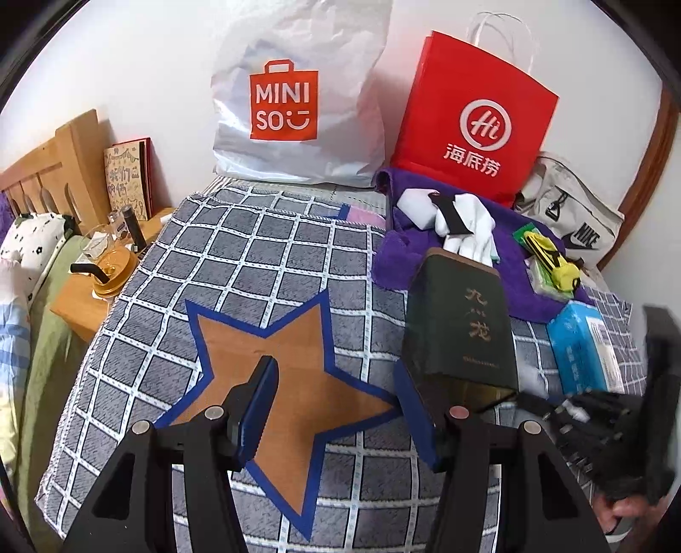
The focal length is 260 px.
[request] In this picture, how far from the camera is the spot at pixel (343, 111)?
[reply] 0.240 m
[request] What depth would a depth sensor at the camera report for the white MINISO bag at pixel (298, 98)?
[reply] 0.226 m
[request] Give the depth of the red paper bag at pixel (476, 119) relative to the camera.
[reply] 0.276 m
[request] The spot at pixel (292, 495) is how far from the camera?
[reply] 0.133 m
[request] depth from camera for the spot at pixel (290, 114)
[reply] 0.243 m
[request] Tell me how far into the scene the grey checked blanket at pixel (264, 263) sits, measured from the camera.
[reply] 0.253 m
